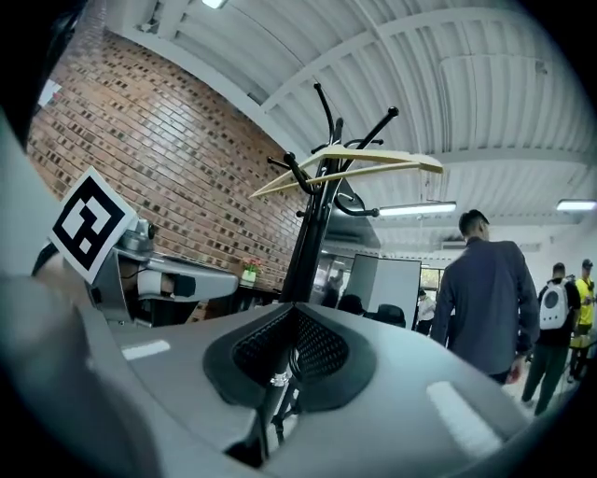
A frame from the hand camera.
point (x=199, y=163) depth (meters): 0.84
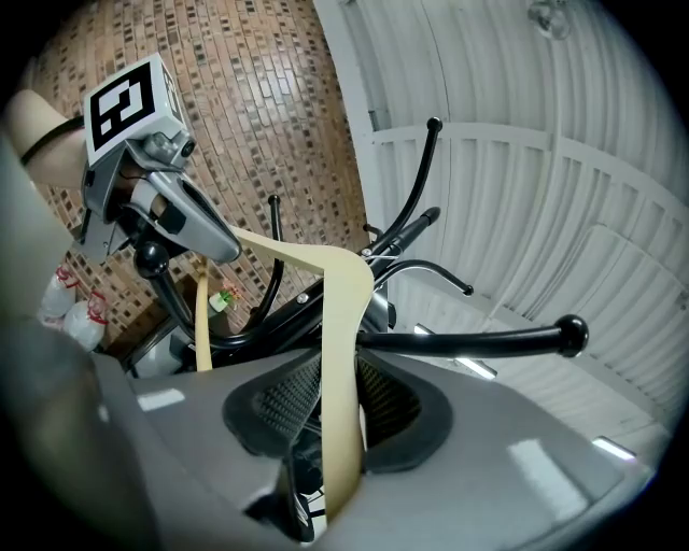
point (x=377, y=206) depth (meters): 1.48
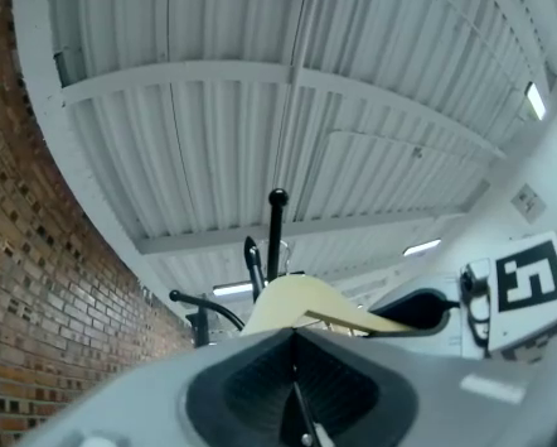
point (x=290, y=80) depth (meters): 0.93
